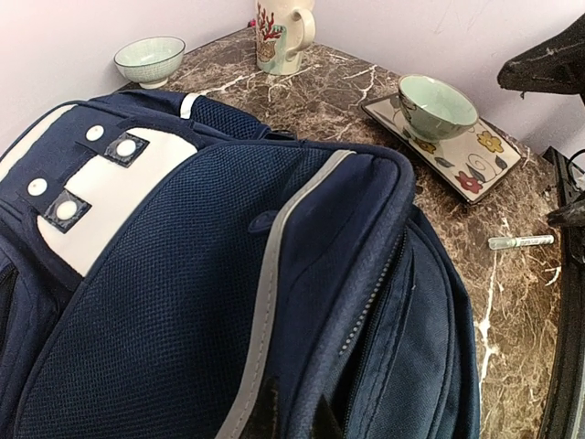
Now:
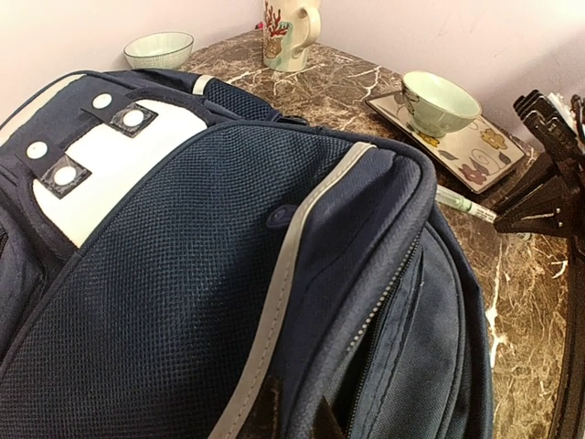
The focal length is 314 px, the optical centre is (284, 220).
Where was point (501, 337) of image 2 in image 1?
[493, 347]
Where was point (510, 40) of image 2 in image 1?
[508, 39]
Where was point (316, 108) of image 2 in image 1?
[312, 115]
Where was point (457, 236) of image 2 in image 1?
[453, 247]
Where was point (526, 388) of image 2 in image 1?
[516, 396]
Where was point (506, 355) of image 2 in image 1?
[498, 365]
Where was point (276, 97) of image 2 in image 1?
[271, 104]
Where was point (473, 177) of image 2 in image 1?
[469, 185]
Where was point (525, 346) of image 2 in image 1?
[516, 355]
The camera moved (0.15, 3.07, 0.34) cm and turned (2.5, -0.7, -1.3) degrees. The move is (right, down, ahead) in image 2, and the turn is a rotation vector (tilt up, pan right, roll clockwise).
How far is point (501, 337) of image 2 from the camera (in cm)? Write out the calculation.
Match in image 1: (493, 347)
Lens distortion: too large to triangulate
Depth by eye ≈ 23.0 cm
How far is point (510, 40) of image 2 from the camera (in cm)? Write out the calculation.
Match in image 1: (508, 39)
Lens distortion: too large to triangulate
Depth by eye ≈ 42.0 cm
